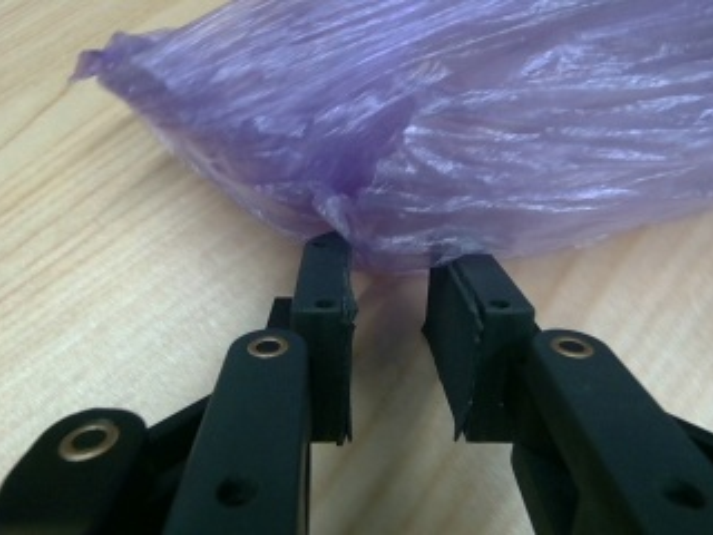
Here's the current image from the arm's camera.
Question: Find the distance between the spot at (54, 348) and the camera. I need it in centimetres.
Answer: 11.1

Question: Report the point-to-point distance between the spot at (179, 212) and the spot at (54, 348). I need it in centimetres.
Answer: 4.3

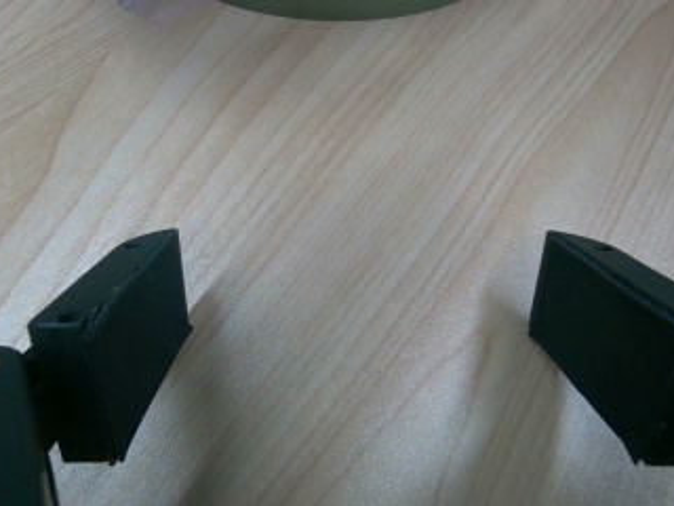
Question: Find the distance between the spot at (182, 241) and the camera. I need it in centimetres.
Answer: 11.2

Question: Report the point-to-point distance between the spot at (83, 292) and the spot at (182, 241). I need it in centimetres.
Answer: 4.5

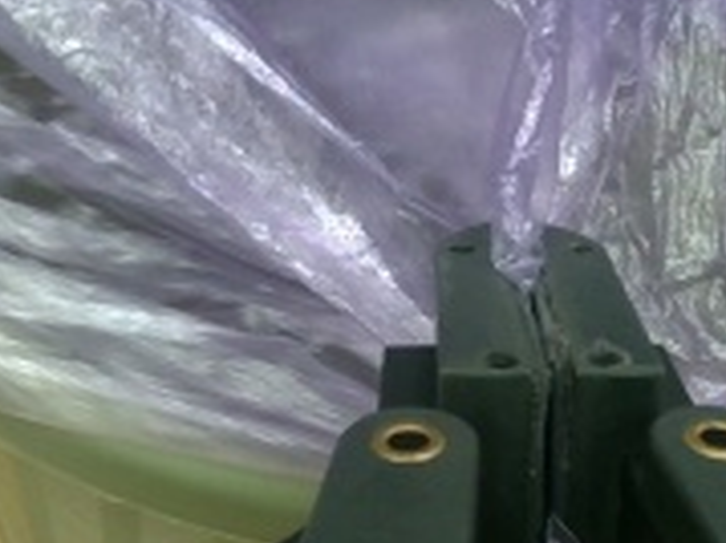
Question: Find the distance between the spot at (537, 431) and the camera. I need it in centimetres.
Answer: 8.1

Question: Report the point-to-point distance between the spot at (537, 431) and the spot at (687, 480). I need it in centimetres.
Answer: 1.7

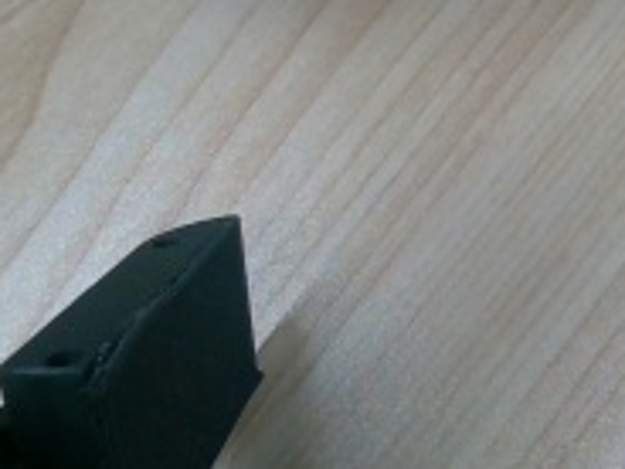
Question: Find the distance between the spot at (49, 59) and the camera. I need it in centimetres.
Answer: 14.2

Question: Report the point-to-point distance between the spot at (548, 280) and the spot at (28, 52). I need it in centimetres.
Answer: 9.9

